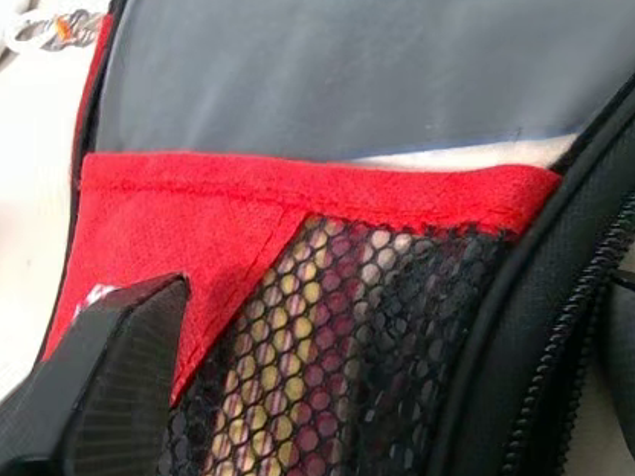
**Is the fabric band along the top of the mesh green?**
No, it's red.

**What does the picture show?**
A close-up of a bag with red trim, a black mesh pocket holding something striped, and a black zipper, with a dark gripper finger at the lower left.

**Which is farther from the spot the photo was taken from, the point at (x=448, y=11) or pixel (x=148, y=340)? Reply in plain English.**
Out of the point at (x=448, y=11) and pixel (x=148, y=340), the one further from the camera is the point at (x=448, y=11).

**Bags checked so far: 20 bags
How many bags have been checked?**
20 bags have been checked so far.

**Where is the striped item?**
The striped item is behind the black mesh.

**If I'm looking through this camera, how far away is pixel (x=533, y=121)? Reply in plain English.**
In camera coordinates, pixel (x=533, y=121) has a depth of 9.9 cm.

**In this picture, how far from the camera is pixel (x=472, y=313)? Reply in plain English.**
The camera is separated from pixel (x=472, y=313) by 8.5 cm.

